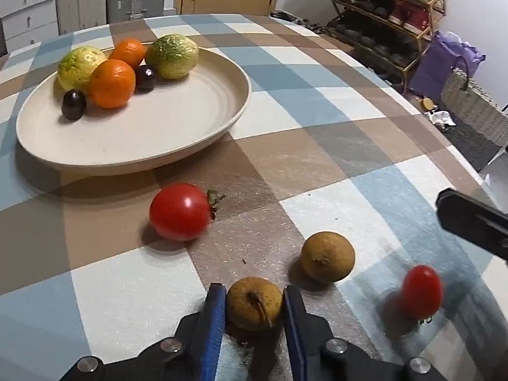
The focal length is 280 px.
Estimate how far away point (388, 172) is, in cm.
21.9
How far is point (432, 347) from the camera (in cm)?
13.2
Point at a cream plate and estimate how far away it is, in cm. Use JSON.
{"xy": [166, 124], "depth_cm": 20.0}
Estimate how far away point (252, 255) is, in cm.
15.1
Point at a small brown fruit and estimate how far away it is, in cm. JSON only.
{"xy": [327, 254], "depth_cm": 13.2}
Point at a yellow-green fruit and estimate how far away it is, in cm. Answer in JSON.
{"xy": [171, 56], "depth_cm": 21.0}
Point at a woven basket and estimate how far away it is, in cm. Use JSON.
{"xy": [463, 95], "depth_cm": 71.4}
